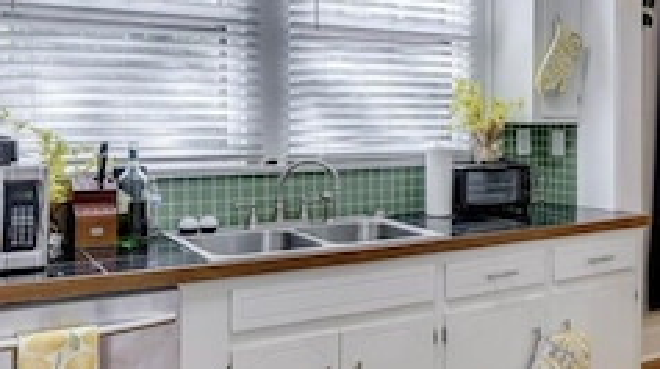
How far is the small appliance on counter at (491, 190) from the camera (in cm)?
319.7
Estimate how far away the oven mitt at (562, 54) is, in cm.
352.9
